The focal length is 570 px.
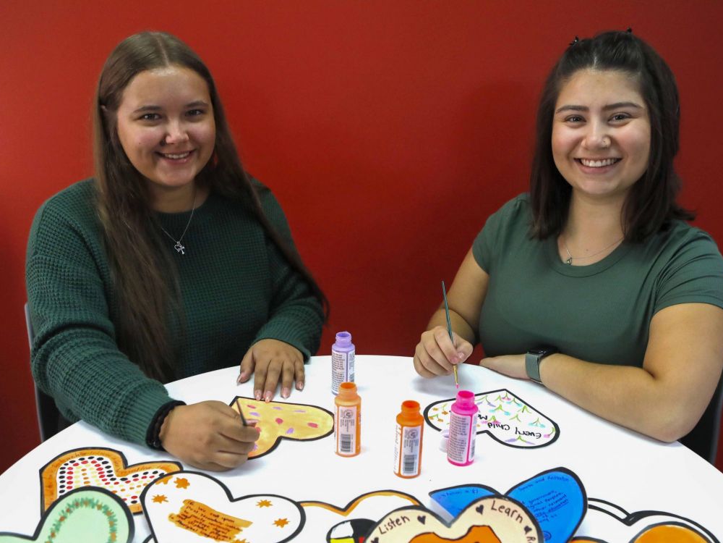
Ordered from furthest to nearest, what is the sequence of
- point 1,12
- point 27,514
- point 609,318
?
point 1,12 > point 609,318 > point 27,514

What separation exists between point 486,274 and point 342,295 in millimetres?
614

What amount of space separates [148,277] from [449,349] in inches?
28.2

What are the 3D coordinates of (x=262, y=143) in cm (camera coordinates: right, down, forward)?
(-32, -41, 184)

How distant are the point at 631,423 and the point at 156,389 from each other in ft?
2.94

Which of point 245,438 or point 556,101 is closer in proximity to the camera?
point 245,438

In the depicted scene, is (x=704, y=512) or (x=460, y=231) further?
(x=460, y=231)

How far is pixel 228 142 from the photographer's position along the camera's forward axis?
152 centimetres

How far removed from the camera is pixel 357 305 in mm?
2030

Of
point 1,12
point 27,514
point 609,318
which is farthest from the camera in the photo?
point 1,12

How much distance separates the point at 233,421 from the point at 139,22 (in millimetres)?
1306

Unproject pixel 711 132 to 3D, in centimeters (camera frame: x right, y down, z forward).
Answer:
(109, -43, 176)

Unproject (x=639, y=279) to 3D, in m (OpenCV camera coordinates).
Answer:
(0.62, 0.02, 1.25)

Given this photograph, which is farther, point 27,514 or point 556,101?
point 556,101

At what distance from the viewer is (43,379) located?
3.96 ft

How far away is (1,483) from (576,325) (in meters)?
1.16

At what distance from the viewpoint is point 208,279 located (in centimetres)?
147

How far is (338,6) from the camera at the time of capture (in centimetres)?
171

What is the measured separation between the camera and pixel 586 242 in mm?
1384

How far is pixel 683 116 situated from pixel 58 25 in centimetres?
190

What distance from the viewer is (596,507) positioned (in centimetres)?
88

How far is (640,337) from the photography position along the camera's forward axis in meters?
1.26

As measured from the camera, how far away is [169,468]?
96 cm
